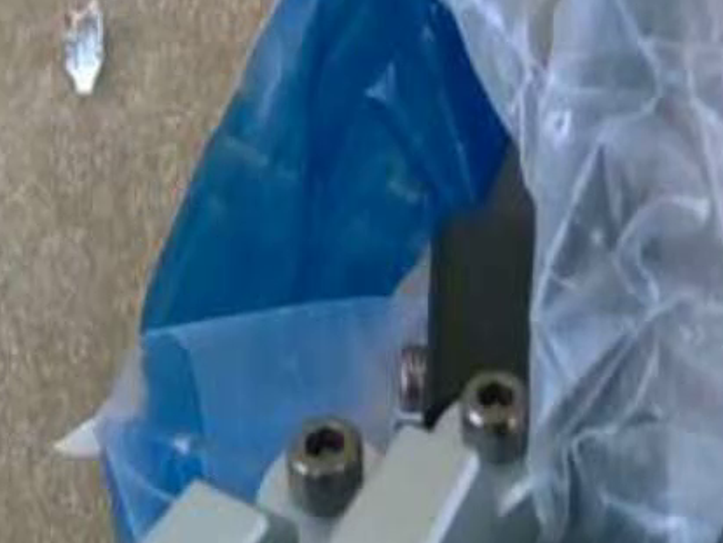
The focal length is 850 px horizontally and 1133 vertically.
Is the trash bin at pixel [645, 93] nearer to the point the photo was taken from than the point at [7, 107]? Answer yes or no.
yes
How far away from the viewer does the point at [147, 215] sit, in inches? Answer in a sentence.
The camera sees the point at [147, 215] at a depth of 16.7 inches.
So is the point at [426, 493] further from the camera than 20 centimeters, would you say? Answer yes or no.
no
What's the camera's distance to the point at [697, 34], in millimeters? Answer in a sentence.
The point at [697, 34] lies at roughly 89 millimeters from the camera.
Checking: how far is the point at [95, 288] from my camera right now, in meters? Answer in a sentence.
From the lens, the point at [95, 288] is about 0.413 meters away.
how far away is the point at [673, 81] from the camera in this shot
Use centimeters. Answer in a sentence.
The point at [673, 81] is at a depth of 8.9 centimeters.
